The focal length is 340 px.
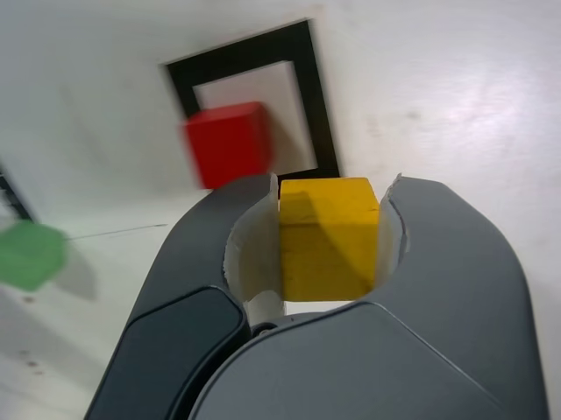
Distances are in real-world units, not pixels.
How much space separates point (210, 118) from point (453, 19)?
141 mm

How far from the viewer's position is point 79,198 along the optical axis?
280 mm

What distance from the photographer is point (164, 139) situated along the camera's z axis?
0.242 meters

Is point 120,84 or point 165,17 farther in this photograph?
point 120,84

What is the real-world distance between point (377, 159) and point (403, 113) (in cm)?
3.3

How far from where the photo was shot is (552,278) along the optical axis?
23.8 cm

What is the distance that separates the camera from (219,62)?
0.691 feet

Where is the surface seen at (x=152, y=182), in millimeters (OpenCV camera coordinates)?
(-96, -21, 261)

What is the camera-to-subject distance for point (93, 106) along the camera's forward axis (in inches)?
9.42

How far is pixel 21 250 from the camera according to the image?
0.277 metres

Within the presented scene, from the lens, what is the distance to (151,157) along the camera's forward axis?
25.1 centimetres

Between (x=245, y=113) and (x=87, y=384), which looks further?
(x=87, y=384)

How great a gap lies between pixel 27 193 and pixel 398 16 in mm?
311

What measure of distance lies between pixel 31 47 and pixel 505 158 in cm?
31.5

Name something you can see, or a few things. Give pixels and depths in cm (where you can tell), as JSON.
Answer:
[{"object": "red cube", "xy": [228, 143], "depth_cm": 19.2}, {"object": "yellow cube", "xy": [327, 236]}]

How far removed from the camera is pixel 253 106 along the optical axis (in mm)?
204

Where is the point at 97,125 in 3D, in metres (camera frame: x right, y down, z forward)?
(-0.130, -0.062, 0.246)

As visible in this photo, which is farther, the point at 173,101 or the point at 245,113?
the point at 173,101
